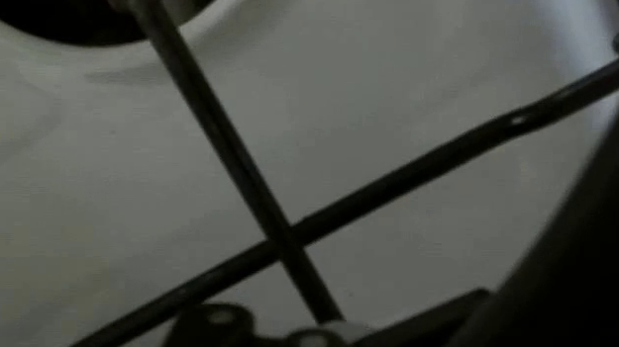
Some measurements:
Operator: What's the distance from my viewpoint to the surface at (224, 146)? A rough figure will do.
Robot: About 18 centimetres.
Operator: What distance is the surface at (475, 24) from the camera at? A rough figure will do.
Robot: The camera is 22 centimetres from the surface at (475, 24).
Operator: the depth at the surface at (197, 74)? A rough figure will do.
Robot: The depth is 17 centimetres.
Operator: Checking: how far is the surface at (500, 220) from my camera right now? A rough figure will do.
Robot: Somewhere near 23 centimetres.
Operator: The surface at (523, 212) is less than 40 centimetres from camera, true?
Robot: yep
